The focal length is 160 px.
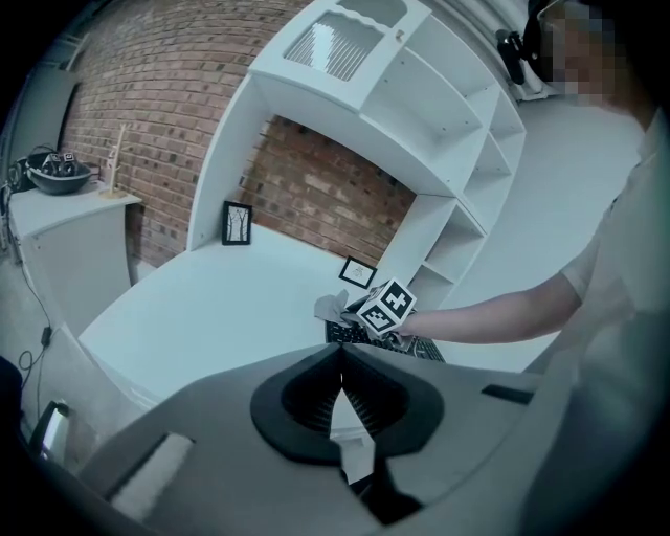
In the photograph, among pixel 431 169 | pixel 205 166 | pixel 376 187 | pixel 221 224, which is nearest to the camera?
pixel 205 166

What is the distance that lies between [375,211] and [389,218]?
0.088m

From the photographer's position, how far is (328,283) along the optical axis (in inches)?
24.65

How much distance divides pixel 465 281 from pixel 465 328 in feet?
2.855

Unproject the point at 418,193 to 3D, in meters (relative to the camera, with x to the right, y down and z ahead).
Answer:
(0.358, -0.331, 0.635)

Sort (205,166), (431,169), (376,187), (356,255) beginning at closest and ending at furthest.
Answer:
(205,166) → (431,169) → (376,187) → (356,255)

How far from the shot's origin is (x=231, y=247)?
50.4cm

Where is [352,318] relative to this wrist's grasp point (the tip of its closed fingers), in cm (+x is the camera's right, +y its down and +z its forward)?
(2.6, 7.9, 27.6)

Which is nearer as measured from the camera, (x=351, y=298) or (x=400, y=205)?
(x=351, y=298)

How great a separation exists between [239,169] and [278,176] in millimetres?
173

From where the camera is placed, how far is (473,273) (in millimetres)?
835

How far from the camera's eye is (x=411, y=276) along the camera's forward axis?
547 mm

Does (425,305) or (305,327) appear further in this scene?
(425,305)

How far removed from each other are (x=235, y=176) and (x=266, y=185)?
0.512 feet

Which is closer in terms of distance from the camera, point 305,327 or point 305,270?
point 305,327

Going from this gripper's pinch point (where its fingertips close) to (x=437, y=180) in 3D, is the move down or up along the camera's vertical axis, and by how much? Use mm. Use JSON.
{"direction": "up", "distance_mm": 330}

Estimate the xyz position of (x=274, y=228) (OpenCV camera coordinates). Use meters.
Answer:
(-0.292, -0.172, 0.683)

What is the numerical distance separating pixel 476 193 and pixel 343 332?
90.4 cm

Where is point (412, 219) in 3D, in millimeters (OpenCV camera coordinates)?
(318, -203, 630)

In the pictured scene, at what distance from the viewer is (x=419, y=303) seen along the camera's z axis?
77.4cm

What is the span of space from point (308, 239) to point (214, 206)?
1.362ft

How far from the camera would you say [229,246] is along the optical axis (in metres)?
0.502

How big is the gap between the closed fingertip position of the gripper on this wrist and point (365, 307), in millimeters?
183

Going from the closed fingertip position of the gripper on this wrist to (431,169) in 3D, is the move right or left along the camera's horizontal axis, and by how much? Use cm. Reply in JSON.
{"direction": "right", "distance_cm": 27.1}

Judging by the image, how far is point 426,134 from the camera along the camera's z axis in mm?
540

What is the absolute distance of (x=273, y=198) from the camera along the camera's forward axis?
628 mm

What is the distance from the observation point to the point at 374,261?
0.852 m
